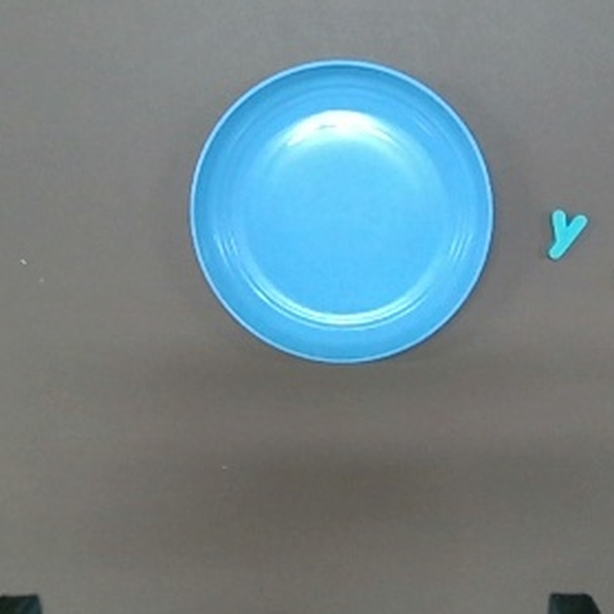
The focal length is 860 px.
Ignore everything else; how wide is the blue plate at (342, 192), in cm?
19.7 centimeters
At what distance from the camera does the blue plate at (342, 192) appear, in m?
0.572 meters
